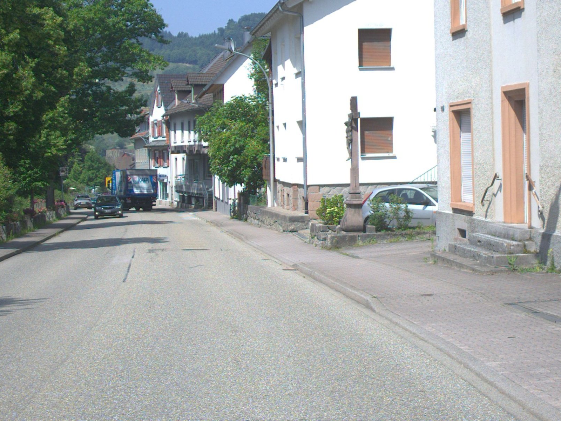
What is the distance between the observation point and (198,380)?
9.86 metres

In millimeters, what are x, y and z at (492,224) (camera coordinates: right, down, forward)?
(4100, 274, 23223)

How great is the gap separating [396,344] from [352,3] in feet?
95.2

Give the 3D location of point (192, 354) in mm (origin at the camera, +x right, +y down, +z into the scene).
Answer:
(-844, 1380, 11559)

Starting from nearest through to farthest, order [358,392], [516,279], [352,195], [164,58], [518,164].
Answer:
1. [358,392]
2. [516,279]
3. [518,164]
4. [352,195]
5. [164,58]

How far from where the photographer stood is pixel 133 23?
7902 centimetres

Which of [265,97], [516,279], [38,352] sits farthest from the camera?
[265,97]

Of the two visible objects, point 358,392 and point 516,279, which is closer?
point 358,392

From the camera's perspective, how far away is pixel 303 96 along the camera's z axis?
142 ft

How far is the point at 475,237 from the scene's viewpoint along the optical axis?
24647 mm

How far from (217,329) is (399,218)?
60.5 ft

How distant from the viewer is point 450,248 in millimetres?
26559

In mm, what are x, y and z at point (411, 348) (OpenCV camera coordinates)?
(1302, 1367, 11987)

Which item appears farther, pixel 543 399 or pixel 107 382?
pixel 107 382

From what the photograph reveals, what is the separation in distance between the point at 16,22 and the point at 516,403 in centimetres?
2819

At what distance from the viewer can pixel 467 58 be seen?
24995 mm

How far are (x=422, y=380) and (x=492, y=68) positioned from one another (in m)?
14.1

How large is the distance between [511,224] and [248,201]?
46.6 m

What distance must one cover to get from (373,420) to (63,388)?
2682mm

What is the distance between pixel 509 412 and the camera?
8511mm

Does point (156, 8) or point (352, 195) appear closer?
point (352, 195)

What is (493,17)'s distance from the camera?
74.9 feet

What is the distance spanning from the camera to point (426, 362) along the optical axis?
11021 millimetres
